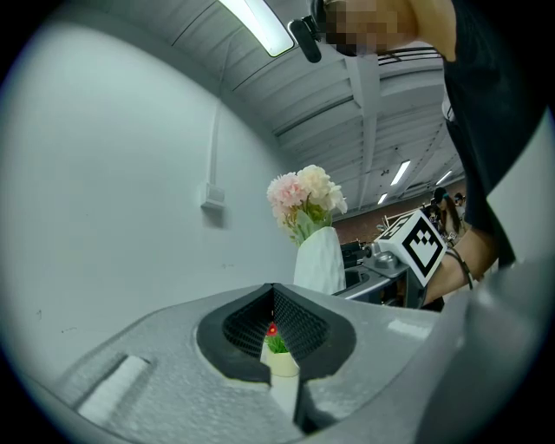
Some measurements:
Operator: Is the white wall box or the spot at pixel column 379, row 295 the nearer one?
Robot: spot at pixel column 379, row 295
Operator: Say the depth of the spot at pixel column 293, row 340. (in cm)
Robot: 6.9
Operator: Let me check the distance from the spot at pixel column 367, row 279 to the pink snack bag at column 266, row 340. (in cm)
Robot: not in this picture
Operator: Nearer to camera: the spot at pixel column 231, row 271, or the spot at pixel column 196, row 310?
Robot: spot at pixel column 196, row 310
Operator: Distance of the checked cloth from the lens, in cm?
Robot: not visible
